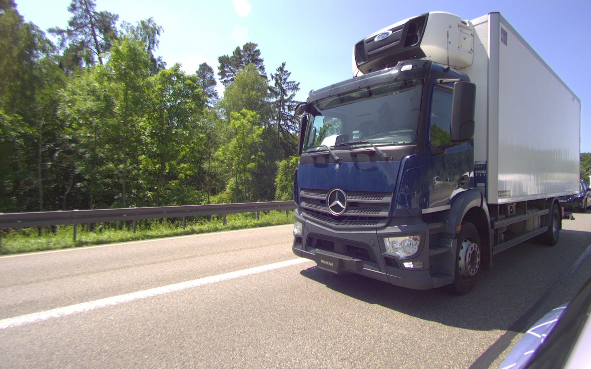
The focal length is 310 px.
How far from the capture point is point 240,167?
25362mm

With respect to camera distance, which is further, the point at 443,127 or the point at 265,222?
the point at 265,222

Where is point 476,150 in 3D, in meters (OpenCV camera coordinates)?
(2.89, -0.46, 4.77)

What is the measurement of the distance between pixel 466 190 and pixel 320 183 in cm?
196

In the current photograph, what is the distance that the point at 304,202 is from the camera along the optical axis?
4894mm

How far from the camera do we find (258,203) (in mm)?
10319

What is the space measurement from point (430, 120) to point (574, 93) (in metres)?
7.23

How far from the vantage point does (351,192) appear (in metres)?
4.01

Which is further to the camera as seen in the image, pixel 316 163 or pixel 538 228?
pixel 538 228

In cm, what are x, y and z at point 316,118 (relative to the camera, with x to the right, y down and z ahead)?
(42, -101, 515)

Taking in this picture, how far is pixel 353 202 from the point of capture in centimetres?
406

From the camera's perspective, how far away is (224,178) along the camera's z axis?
3236cm

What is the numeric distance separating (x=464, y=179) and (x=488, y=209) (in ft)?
4.18

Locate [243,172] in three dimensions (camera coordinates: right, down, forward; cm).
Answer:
(-366, -62, 2336)

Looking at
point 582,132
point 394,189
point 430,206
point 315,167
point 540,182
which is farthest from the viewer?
point 582,132

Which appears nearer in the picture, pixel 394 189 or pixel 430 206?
pixel 430 206

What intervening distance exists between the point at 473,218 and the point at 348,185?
88.4 inches

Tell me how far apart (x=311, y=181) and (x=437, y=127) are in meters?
1.92

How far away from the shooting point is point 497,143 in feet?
15.0

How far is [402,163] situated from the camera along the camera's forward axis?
3.60 m

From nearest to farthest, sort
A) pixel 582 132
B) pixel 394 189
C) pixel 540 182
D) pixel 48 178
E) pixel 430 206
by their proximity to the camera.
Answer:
pixel 430 206 → pixel 394 189 → pixel 540 182 → pixel 582 132 → pixel 48 178

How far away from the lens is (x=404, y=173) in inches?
140

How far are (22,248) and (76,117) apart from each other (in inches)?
433
